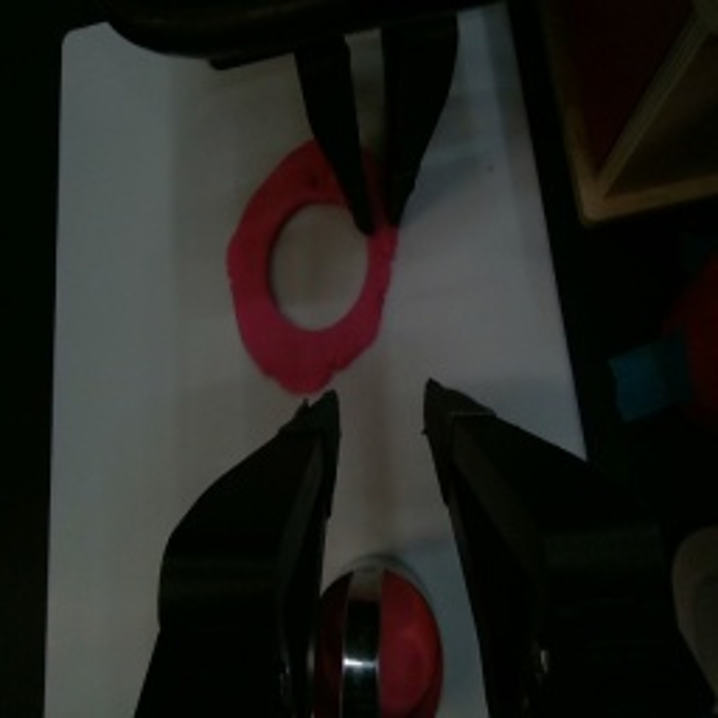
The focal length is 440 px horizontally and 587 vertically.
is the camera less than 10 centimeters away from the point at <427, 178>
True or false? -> false
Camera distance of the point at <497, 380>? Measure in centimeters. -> 20.5 centimeters
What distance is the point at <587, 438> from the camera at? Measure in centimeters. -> 19.5 centimeters
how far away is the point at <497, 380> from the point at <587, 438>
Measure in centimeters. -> 4.3 centimeters
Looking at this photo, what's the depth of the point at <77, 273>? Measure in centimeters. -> 24.9 centimeters
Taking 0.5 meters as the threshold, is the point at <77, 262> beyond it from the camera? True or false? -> false
